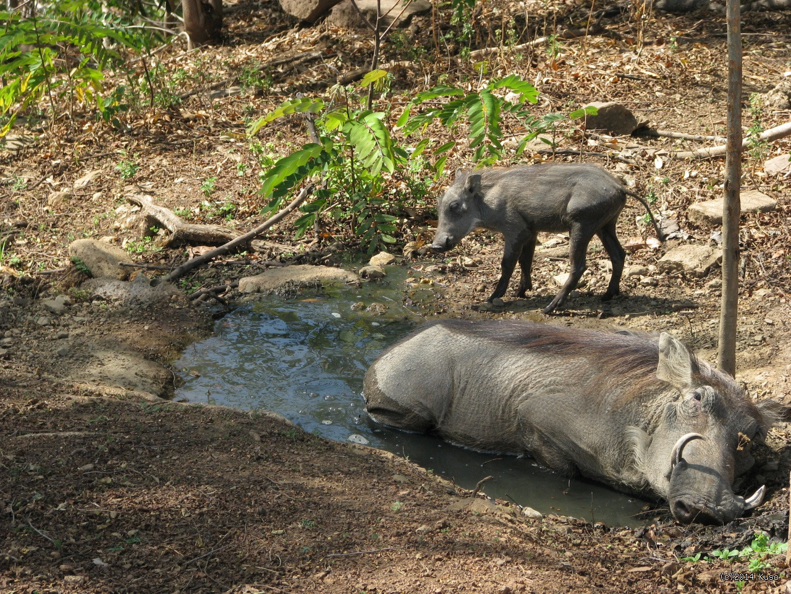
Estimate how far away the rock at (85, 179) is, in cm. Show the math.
Opposite edges: (73, 186), (101, 171)
Real size ≈ 39.6 cm
Apparent size = √((101 - 73)² + (186 - 171)²) = 32 px
Focal length ≈ 1520 px
Distance from the camera = focal length · real size / apparent size = 1520 · 39.6 / 32 = 1881.0 cm
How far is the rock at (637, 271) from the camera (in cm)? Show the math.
Opposite edges: (622, 272), (649, 270)
Real size ≈ 23.7 cm
Apparent size = √((649 - 622)² + (272 - 270)²) = 27 px
Distance from the camera = focal length · real size / apparent size = 1520 · 23.7 / 27 = 1334.2 cm
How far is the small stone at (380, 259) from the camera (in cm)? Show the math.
Opposite edges: (368, 263), (395, 257)
Real size ≈ 27.0 cm
Apparent size = √((395 - 368)² + (263 - 257)²) = 28 px
Distance from the camera = focal length · real size / apparent size = 1520 · 27.0 / 28 = 1465.7 cm
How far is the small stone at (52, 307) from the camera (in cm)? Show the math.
Opposite edges: (41, 303), (67, 309)
Real size ≈ 20.9 cm
Apparent size = √((67 - 41)² + (309 - 303)²) = 27 px
Distance from the camera = focal length · real size / apparent size = 1520 · 20.9 / 27 = 1176.6 cm
